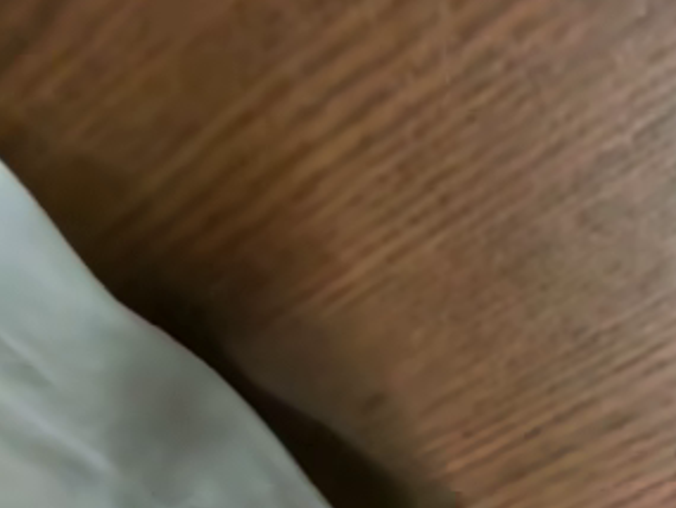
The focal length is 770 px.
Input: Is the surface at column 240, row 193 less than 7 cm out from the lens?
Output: nope
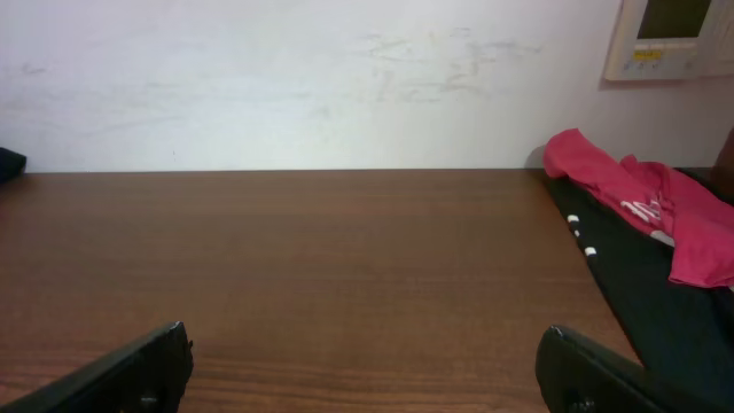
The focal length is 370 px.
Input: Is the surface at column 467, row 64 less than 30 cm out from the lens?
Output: nope
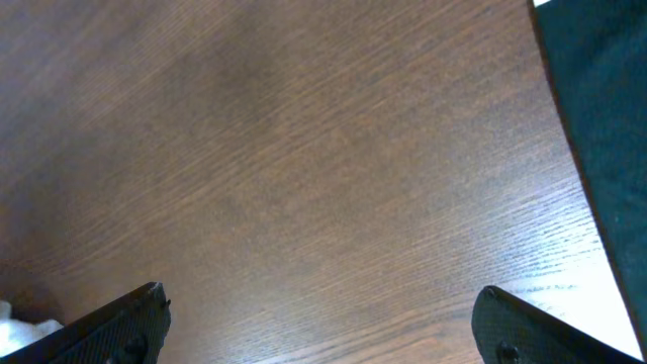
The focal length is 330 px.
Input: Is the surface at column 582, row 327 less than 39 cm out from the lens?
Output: yep
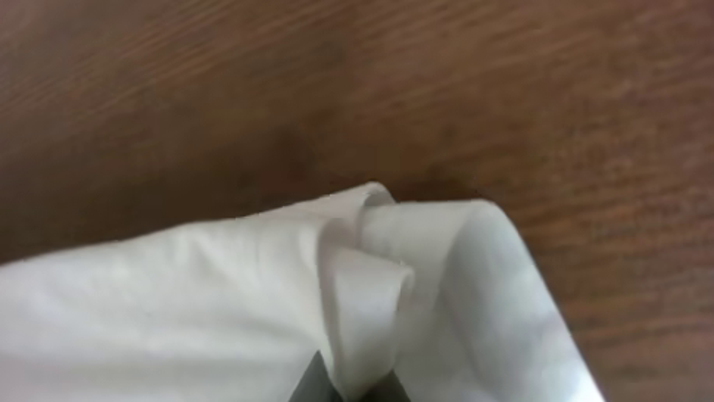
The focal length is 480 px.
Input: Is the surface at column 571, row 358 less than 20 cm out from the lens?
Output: yep
